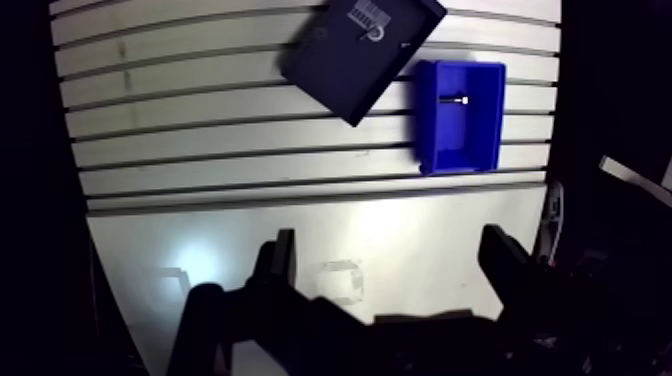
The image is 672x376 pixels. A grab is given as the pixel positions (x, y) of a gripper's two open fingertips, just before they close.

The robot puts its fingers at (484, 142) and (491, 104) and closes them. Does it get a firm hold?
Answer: No

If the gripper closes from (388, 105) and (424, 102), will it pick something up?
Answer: No

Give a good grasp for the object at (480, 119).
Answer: [[412, 118], [443, 122]]

